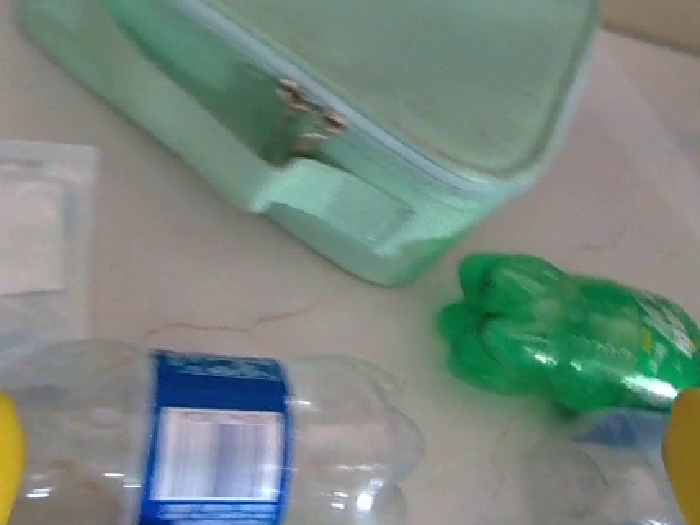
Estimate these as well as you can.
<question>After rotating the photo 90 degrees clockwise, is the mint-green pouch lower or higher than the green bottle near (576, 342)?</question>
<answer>Higher.</answer>
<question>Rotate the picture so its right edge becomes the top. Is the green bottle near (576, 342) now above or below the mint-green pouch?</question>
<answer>Above.</answer>
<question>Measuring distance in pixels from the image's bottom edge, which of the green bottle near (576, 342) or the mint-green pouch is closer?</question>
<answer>The green bottle.</answer>
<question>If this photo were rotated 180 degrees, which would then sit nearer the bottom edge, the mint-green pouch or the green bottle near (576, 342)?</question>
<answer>The mint-green pouch.</answer>
